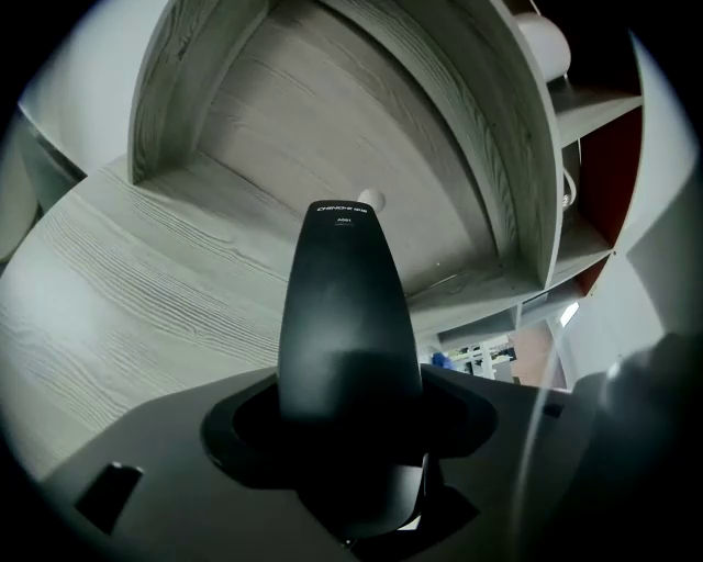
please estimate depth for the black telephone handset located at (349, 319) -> It's about 95 millimetres away.
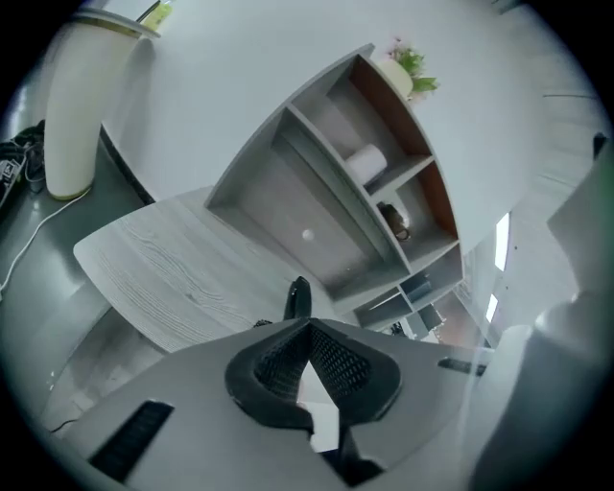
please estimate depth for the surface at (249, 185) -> It's about 453 millimetres away.
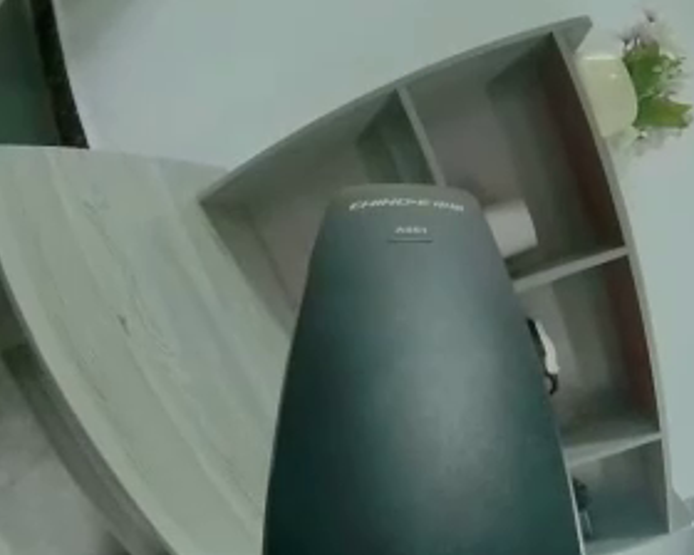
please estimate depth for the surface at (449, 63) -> It's about 464 millimetres away.
